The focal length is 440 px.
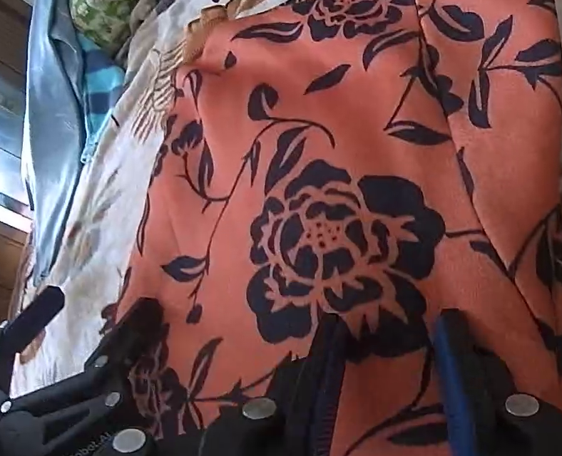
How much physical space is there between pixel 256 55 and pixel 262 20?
0.027 metres

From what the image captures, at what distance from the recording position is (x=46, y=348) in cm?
47.6

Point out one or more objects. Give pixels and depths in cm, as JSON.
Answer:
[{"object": "garment", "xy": [351, 148], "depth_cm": 15.2}]

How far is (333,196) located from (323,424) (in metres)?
0.082

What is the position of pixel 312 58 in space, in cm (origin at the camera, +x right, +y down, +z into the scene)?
(1.2, -7.8, 19.4)

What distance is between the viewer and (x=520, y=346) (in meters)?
0.099

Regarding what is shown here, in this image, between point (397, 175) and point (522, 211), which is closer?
point (522, 211)

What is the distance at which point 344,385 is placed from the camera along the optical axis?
12.2 cm

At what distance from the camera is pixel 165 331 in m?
0.201

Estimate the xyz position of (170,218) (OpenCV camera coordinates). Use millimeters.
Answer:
(-58, -5, 227)

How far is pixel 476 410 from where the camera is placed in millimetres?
74

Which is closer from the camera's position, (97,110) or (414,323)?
(414,323)

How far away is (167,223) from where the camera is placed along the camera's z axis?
0.745 feet

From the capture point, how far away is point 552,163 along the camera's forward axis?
11.2 centimetres

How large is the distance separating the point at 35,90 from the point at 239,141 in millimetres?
618

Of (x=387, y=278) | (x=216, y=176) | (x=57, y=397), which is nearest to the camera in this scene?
(x=387, y=278)

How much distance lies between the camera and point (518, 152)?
11.5 cm

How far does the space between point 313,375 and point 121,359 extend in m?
0.124
